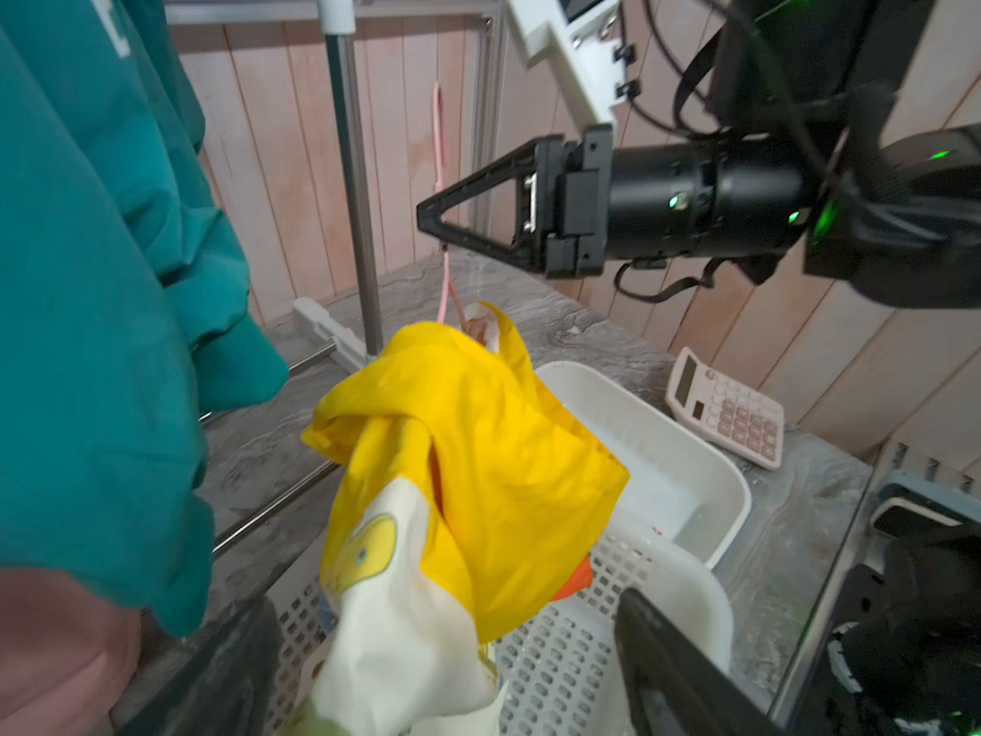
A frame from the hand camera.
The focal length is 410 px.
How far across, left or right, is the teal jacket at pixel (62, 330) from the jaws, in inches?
left by 3.7 in
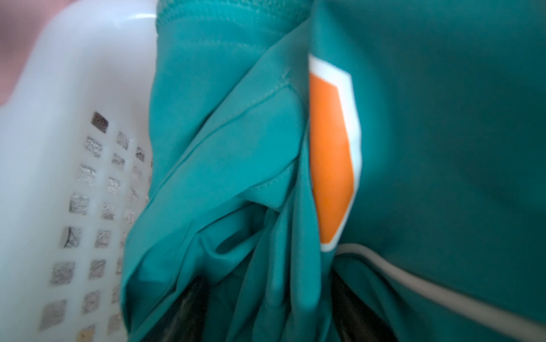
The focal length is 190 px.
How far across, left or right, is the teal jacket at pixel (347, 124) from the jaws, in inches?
right by 1.1 in
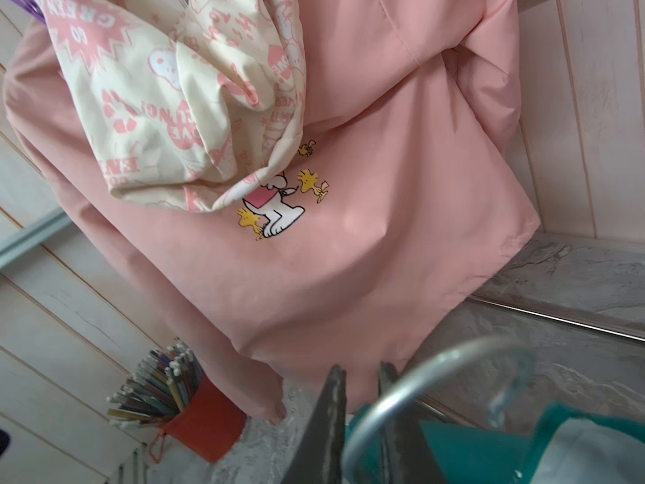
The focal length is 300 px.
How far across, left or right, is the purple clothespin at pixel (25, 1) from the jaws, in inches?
left by 10.5 in
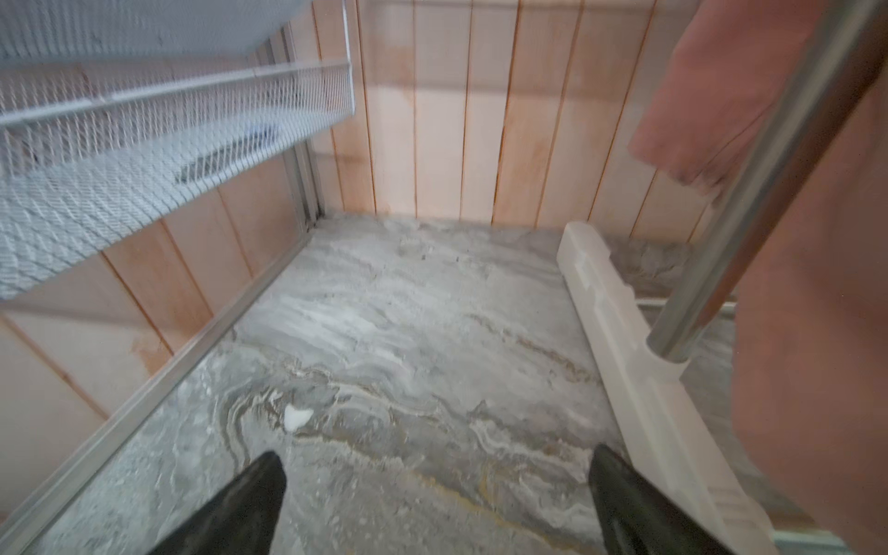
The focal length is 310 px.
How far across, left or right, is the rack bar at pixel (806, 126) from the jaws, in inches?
right by 5.2 in
